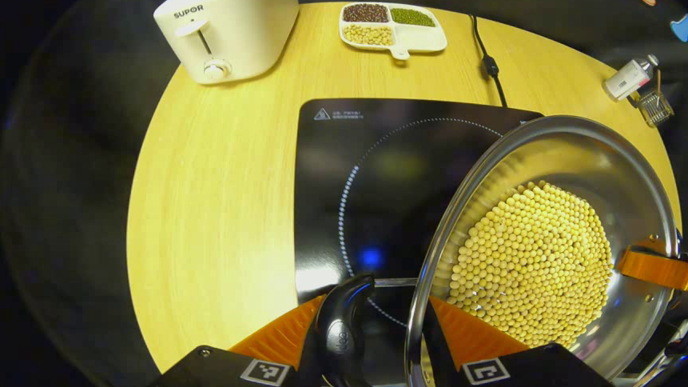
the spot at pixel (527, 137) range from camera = 0.126 m
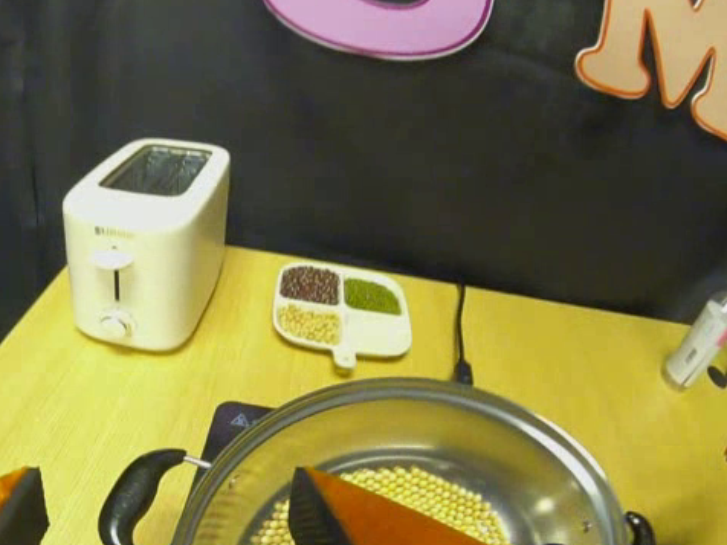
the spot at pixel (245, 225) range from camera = 0.558 m
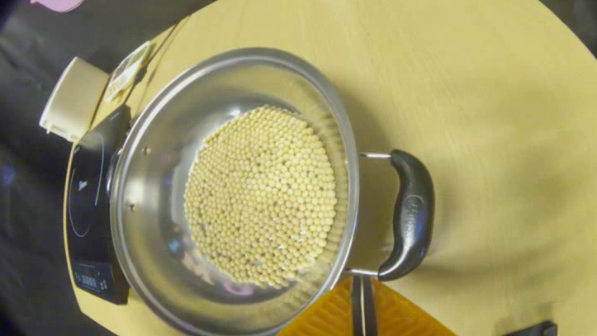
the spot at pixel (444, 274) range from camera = 0.157 m
